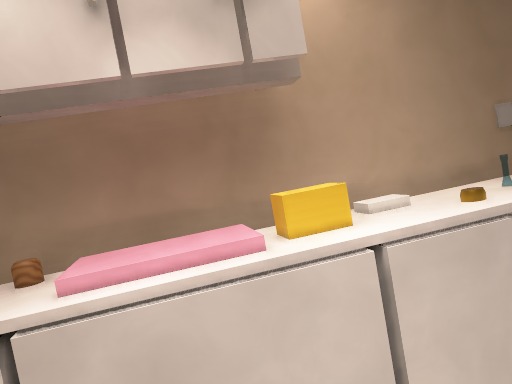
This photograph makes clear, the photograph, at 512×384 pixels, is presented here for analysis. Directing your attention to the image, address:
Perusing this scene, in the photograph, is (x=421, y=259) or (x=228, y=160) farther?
(x=228, y=160)

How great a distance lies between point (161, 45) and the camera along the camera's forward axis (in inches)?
65.15

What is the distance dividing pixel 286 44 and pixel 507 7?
1788 mm

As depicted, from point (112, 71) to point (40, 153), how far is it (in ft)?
2.312

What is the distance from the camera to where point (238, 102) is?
7.333 ft

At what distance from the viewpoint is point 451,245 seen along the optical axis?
4.849 feet

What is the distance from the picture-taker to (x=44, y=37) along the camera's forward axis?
1558mm

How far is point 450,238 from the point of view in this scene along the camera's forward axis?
147.6 cm

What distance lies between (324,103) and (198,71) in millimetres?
821

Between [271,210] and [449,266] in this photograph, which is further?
[271,210]

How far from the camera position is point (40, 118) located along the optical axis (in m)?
1.855

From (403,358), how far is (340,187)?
672 mm

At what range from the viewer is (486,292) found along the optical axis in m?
1.515

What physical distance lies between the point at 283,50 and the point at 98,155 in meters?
1.066

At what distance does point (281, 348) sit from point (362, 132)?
1.476 meters

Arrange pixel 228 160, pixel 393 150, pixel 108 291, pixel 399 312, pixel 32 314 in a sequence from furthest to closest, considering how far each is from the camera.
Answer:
pixel 393 150 > pixel 228 160 > pixel 399 312 > pixel 108 291 > pixel 32 314

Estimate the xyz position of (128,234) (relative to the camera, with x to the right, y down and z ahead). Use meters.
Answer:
(-0.665, 0.222, 2.119)

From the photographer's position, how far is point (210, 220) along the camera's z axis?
7.260 feet

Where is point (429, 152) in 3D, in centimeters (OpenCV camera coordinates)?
(106.9, -24.3, 250.5)

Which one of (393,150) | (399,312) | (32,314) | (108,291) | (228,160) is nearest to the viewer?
(32,314)

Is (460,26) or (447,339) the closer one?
(447,339)

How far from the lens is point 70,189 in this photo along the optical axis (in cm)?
205.3

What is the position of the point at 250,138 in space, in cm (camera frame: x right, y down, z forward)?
(-3.0, -29.7, 225.4)
